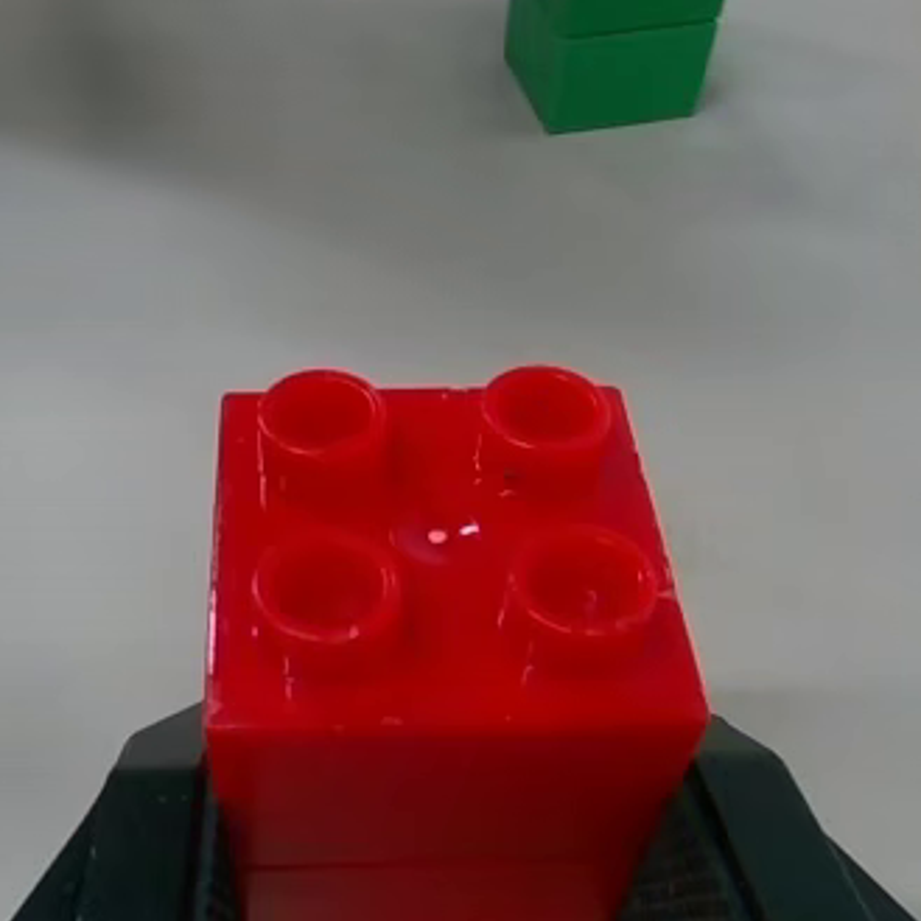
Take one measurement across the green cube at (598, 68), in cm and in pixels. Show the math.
True span ≈ 3.9 cm
Edges: (508, 50), (700, 89)
Span in the image = √((700 - 508)² + (89 - 50)²) = 196 px
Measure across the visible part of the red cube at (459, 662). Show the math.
True span ≈ 3.1 cm
Edges: (207, 666), (691, 660)
Span in the image = √((691 - 207)² + (666 - 660)²) = 484 px
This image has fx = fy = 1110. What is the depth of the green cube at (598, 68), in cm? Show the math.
Depth = focal length · true span / span in the image = 1110 · 3.9 / 196 = 22.1 cm
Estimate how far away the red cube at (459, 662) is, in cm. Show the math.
Depth = focal length · true span / span in the image = 1110 · 3.1 / 484 = 7.1 cm
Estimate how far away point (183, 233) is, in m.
0.20
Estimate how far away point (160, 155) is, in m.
0.22
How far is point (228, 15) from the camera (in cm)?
24.7
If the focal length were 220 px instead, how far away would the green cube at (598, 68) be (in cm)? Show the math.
Depth = focal length · true span / span in the image = 220 · 3.9 / 196 = 4.4 cm
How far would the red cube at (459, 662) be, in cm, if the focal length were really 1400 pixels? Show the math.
Depth = focal length · true span / span in the image = 1400 · 3.1 / 484 = 9.0 cm
